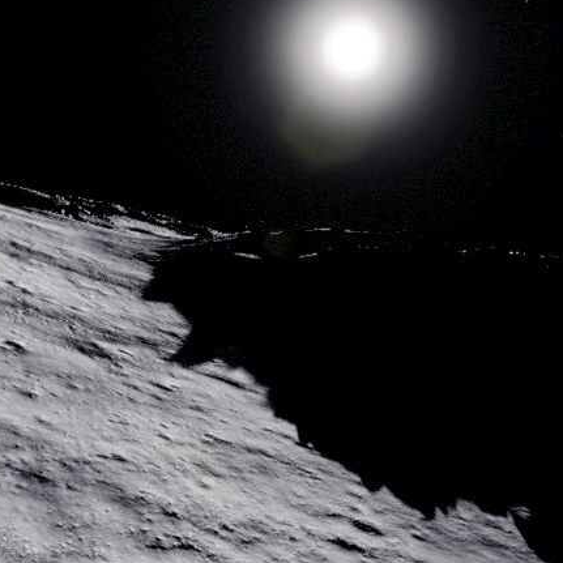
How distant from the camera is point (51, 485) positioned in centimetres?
856

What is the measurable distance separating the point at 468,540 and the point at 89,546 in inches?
354

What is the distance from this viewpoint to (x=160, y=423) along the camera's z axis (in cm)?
1281

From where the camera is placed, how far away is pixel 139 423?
12.4m

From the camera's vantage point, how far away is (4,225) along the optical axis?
45197mm

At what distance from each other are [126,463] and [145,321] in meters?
16.0

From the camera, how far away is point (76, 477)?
9038 mm

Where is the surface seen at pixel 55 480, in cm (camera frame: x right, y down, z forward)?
(-499, 441, 875)

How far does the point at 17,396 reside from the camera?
1180 cm

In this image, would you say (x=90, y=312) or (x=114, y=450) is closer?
(x=114, y=450)

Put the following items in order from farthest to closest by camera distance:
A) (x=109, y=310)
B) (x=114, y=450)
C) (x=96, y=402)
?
(x=109, y=310)
(x=96, y=402)
(x=114, y=450)

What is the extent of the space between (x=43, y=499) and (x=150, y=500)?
2183 millimetres

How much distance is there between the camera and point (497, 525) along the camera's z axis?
11.6 m

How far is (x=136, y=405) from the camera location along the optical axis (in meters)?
13.6

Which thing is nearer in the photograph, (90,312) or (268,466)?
(268,466)

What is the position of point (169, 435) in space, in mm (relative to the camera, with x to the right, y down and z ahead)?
(-3410, 4688, 12214)

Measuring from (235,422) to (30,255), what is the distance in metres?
29.0

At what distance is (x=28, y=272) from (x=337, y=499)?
86.2 ft

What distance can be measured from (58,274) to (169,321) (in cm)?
1047

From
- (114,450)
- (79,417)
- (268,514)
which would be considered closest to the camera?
(268,514)

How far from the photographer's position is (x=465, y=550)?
10163mm

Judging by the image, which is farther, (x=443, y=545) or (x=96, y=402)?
(x=96, y=402)

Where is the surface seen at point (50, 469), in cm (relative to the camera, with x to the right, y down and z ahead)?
(-527, 431, 904)
